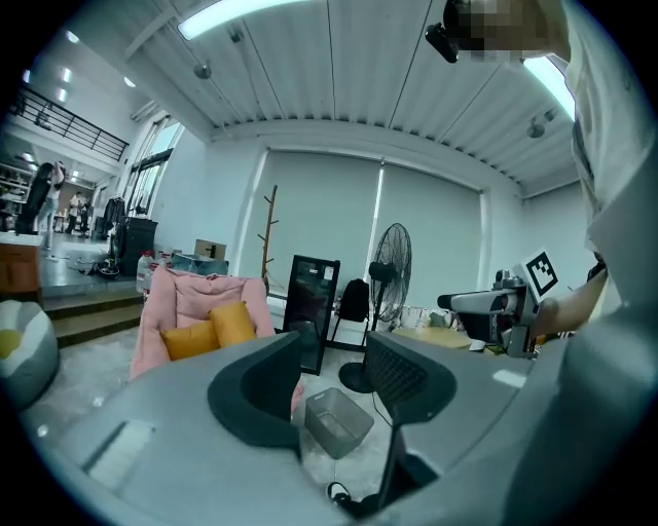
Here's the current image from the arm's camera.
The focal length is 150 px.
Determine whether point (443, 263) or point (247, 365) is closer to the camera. Point (247, 365)
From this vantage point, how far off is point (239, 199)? 1.80 metres
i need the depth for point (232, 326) 0.56 metres
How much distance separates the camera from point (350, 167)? 1.95 metres
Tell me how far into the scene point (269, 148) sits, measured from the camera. 1.98 metres
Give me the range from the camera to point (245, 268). 1.98 metres
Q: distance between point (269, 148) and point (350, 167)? 1.28 metres
